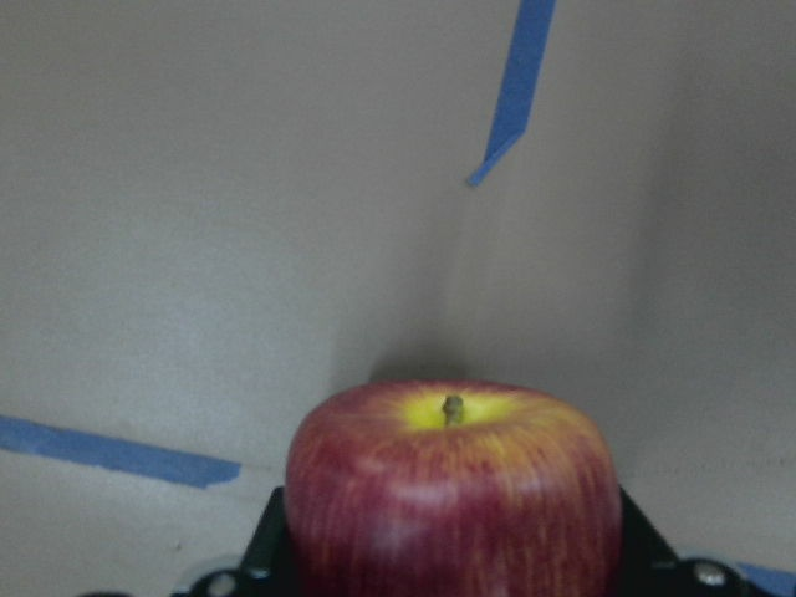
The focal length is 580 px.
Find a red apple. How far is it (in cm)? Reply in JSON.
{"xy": [453, 499], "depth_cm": 10.0}
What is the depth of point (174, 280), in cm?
17.0
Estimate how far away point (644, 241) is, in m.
0.170
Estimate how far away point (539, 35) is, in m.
0.165
